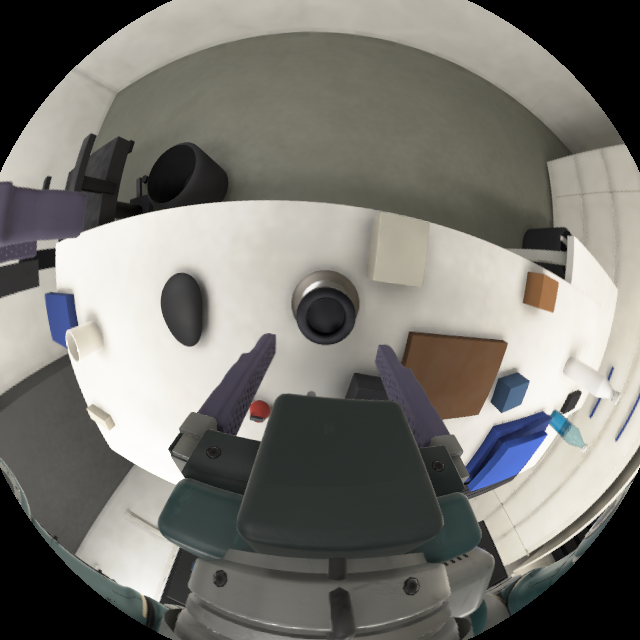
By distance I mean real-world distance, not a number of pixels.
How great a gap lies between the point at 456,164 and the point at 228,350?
4.794 ft

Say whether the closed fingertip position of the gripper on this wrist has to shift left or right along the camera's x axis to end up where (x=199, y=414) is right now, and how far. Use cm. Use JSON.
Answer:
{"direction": "left", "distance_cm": 5.3}

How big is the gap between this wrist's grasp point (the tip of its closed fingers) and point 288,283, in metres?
0.169

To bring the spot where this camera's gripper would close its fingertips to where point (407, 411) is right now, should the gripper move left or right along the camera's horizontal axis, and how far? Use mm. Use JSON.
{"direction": "right", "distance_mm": 38}

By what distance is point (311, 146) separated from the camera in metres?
0.852

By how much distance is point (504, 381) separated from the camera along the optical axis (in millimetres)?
336

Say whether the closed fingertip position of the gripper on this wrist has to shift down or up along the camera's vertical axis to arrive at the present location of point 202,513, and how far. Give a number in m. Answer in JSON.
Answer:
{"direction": "down", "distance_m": 0.021}

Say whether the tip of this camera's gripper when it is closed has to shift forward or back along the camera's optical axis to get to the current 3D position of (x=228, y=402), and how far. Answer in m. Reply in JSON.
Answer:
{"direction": "back", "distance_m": 0.083}

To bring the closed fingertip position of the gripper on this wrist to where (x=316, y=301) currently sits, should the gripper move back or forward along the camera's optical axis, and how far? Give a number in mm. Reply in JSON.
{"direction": "forward", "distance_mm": 80}

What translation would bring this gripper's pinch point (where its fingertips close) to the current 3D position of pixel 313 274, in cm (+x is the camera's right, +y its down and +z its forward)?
(-1.4, -8.7, 12.6)

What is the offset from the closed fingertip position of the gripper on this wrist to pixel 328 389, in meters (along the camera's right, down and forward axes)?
(0.009, 0.098, 0.190)

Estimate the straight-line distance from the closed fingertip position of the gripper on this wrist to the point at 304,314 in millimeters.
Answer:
79

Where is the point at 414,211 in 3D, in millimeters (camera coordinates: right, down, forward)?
(496, -570, 940)

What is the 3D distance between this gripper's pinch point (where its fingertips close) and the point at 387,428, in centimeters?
12.9

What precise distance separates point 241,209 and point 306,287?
0.522 ft

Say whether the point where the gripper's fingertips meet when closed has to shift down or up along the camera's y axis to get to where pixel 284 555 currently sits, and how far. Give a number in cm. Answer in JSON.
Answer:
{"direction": "down", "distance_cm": 1.6}

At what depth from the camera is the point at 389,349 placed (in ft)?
0.504

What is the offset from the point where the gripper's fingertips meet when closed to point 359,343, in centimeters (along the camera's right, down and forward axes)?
(5.8, 1.4, 16.6)

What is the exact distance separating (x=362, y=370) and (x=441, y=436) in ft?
0.920

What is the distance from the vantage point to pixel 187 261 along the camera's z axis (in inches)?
11.77
